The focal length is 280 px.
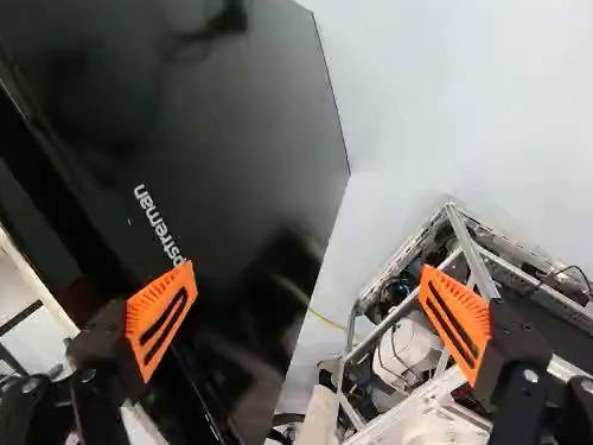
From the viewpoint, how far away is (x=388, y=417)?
536 mm

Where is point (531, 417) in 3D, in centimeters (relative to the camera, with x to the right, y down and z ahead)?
(7.7, 6.3, 9.0)

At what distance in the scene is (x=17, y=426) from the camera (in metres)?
0.092

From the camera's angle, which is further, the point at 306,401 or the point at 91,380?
the point at 306,401

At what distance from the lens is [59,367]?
6.987 feet

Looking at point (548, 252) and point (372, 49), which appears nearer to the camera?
point (372, 49)

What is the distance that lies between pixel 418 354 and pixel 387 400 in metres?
0.261

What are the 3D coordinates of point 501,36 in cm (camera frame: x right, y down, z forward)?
(50.0, -45.5, 64.5)

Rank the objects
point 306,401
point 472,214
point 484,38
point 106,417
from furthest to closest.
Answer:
1. point 306,401
2. point 472,214
3. point 484,38
4. point 106,417

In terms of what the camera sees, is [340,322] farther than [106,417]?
Yes

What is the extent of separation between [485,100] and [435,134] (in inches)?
5.67

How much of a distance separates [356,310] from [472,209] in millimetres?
527

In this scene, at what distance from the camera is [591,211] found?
30.54 inches

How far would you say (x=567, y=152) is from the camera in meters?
0.722

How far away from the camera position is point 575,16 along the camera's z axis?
1.928 ft

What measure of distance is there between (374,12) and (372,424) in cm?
94.5

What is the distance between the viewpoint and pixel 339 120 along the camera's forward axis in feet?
2.705

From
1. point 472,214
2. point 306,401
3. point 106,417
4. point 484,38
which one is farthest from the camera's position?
point 306,401

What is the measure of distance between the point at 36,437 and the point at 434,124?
0.901 m

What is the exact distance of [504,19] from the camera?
2.058ft

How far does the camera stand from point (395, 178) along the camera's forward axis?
0.878m

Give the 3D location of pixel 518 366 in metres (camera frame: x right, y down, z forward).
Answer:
(0.087, 0.056, 0.108)

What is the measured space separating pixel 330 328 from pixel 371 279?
0.339 metres
